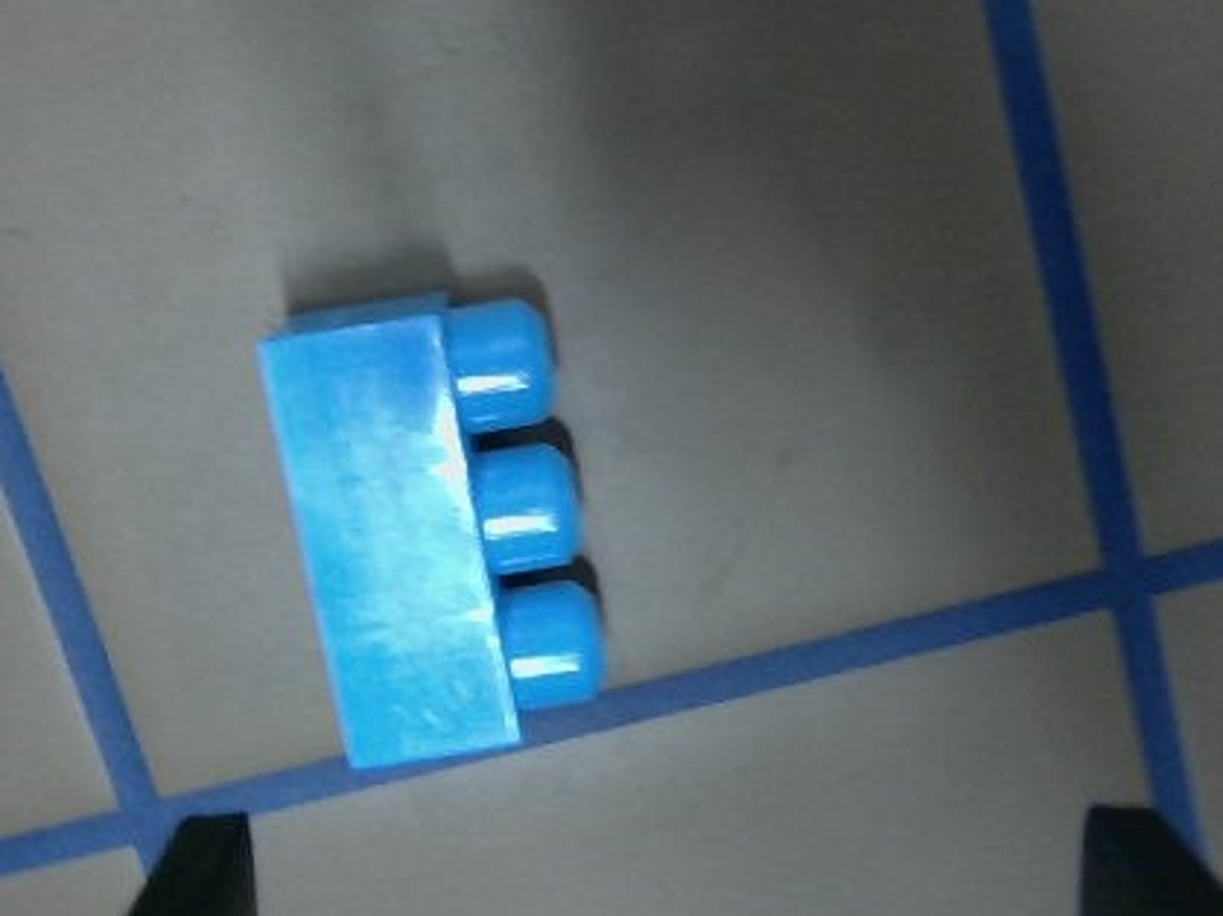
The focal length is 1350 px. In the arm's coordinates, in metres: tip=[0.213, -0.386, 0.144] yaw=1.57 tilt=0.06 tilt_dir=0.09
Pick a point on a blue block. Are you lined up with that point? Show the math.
Blue block: pixel (415, 517)
Going straight down, the gripper lands at: (623, 483)
Offset right in the image ≈ -0.043 m
Offset up in the image ≈ 0.003 m
Image right, in the arm's axes = (cos(yaw), sin(yaw)) = (cos(1.57), sin(1.57)) = (0.001, 1.000)
Image up, in the arm's axes = (-sin(yaw), cos(yaw)) = (-1.000, 0.001)
Move = offset right · image right + offset up · image up = -0.043 · (0.001, 1.000) + 0.003 · (-1.000, 0.001) = (-0.003, -0.043) m
Target = tip + move = (0.213, -0.386) + (-0.003, -0.043) = (0.210, -0.429) m
Distance to move = √((-0.003)² + (-0.043)²) = 0.043 m
Lined up (within 0.02 m)? 0.043 ≥ 0.02, so no
